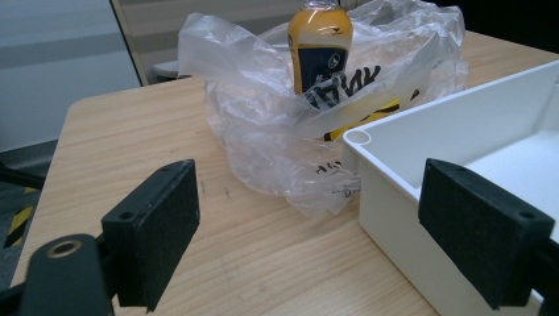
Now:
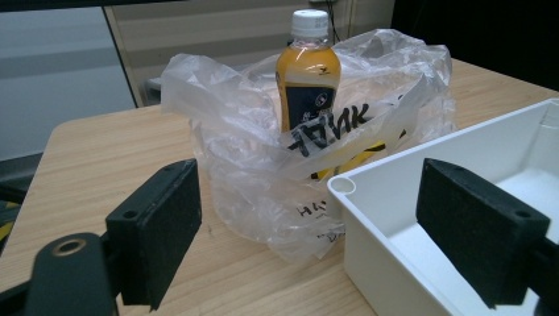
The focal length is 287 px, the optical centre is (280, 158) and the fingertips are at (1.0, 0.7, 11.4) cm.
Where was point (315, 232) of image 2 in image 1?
[331, 188]
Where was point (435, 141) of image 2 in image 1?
[448, 97]
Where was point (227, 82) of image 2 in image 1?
[242, 42]
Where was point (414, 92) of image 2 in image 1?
[427, 50]
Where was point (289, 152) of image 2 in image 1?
[305, 105]
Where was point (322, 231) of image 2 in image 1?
[337, 187]
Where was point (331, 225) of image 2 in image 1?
[346, 181]
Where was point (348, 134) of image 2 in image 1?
[362, 90]
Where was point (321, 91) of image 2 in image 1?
[333, 52]
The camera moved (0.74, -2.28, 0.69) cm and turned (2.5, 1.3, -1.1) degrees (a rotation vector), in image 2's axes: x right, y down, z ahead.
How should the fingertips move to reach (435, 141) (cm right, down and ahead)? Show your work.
In image 1: (448, 97)
Lens distortion: small
Without the rotation = (448, 97) rotated by (-2.5, -1.3, 1.1) degrees = (439, 114)
Shift in y = 114 − 141 = -27 px
Pixels from centre = 114 − 158 = -44 px
Depth = (focal length × move down − pixels from centre × move ahead) / shift = (287 × (-2.28) − (-44) × 0.69) / (-27) = (-654.36 − (-30.36)) / (-27) = -624 / (-27) = 23.1 cm
Right of the camera = (x − centre x) × depth / focal length = (435 − 280) × 23.1 / 287 = 12.5 cm
Down from the camera = (y − centre y) × depth / focal length = (141 − 158) × 23.1 / 287 = -1.4 cm
Offset = (right, down, depth) − fingertips = (12.5, -1.4, 23.1) − (1.0, 0.7, 11.4) = (11.5, -2.1, 11.7) cm
If I closed now, would that point be between the fingertips? no
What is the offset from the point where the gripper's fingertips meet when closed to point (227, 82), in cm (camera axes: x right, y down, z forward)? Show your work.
In image 1: (242, 42)
Lens distortion: small
Without the rotation = (242, 42) rotated by (-2.5, -1.3, 1.1) degrees = (238, 55)
Shift in y = 55 − 82 = -27 px
Pixels from centre = 55 − 158 = -103 px
Depth = (focal length × move down − pixels from centre × move ahead) / shift = (287 × (-2.28) − (-103) × 0.69) / (-27) = (-654.36 − (-71.07)) / (-27) = -583.29 / (-27) = 21.6 cm
Right of the camera = (x − centre x) × depth / focal length = (227 − 280) × 21.6 / 287 = -4.0 cm
Down from the camera = (y − centre y) × depth / focal length = (82 − 158) × 21.6 / 287 = -5.7 cm
Offset = (right, down, depth) − fingertips = (-4.0, -5.7, 21.6) − (1.0, 0.7, 11.4) = (-5.0, -6.4, 10.2) cm
If I closed now, would that point be between the fingertips? no
